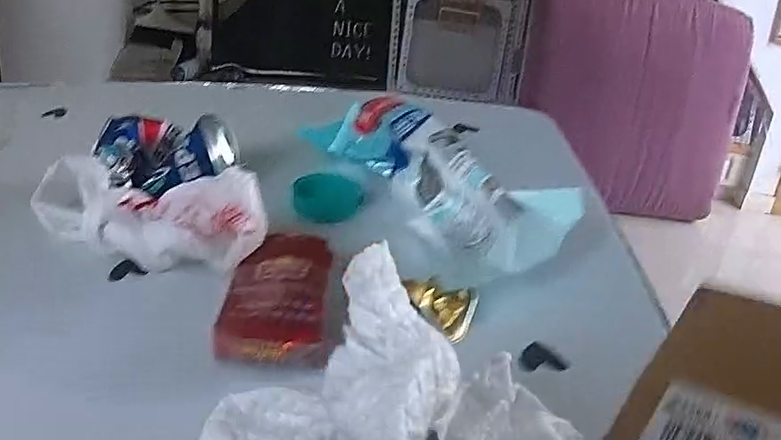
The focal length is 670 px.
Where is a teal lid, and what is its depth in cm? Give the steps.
Position in the image: (326, 196)
Edge pixels: (291, 198), (367, 198)
Apparent size = 367 - 291 = 76 px
True size ≈ 5.5 cm
Depth = focal length · true size / apparent size = 670 · 5.5 / 76 = 48.5 cm
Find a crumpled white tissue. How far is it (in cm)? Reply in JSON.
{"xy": [390, 370], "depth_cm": 13.8}
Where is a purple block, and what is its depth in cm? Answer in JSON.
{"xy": [640, 104], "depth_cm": 193.4}
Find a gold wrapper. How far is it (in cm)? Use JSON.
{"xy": [445, 305], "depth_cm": 35.3}
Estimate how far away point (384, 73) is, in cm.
216.5
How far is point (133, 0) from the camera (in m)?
2.22
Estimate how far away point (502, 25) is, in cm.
199.6
